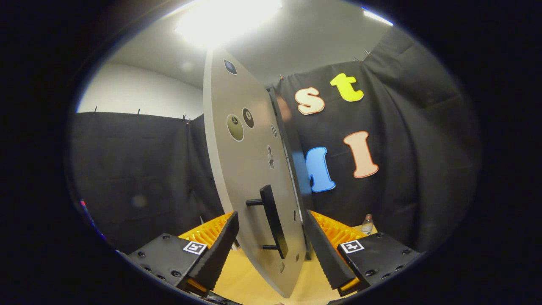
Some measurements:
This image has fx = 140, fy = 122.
> Point (x=319, y=254) is how far from the camera?
A) 0.023m
B) 0.082m
C) 0.054m
D) 0.035m
B
> Can you tell if point (x=180, y=132) is more than 0.6m away from the camera?
A) Yes
B) No
A
> How far away from the viewer does point (x=217, y=199) sit?
A) 0.688m
B) 1.058m
B
> What's the camera depth reading for point (x=167, y=228)?
A) 0.401m
B) 0.682m
B
